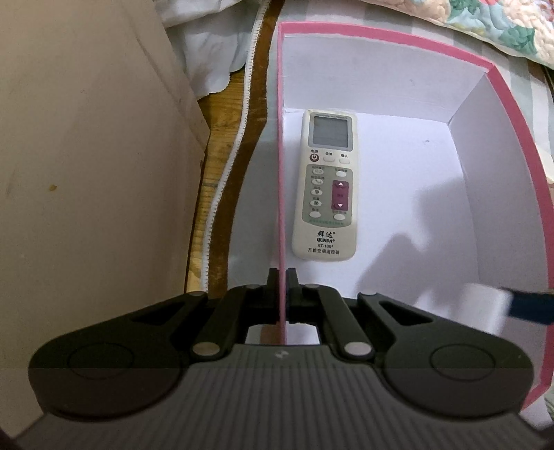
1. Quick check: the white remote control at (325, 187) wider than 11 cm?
No
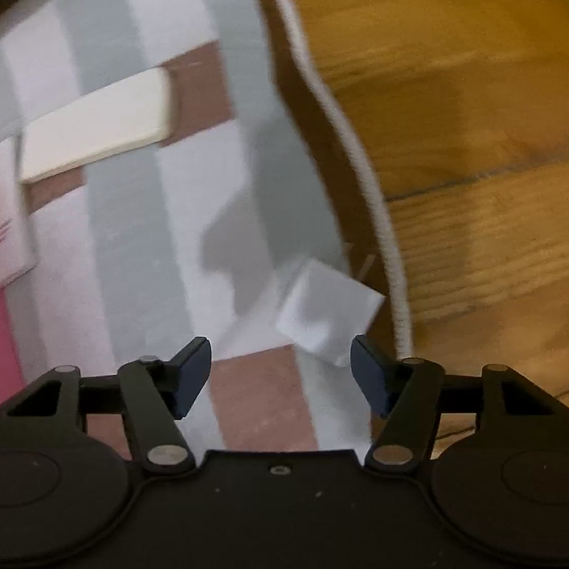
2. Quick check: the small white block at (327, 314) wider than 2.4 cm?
Yes
